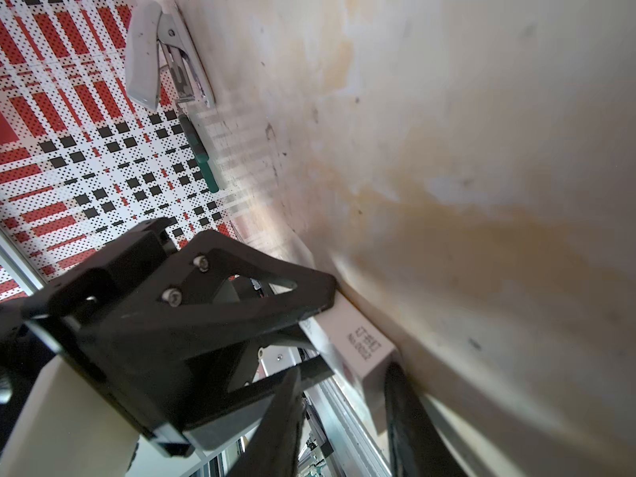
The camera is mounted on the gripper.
pixel <36, 372> distance from pixel <72, 449> (inches)	2.1
range offset pixel <36, 372> behind pixel <72, 449> (inches)	1.3
pixel <96, 102> z distance from camera (inches)	24.1
straight-line distance pixel <44, 165> to pixel <462, 443> (inches)	32.7
d_depth(pixel <113, 439>, pixel <462, 443>) (inches)	1.9
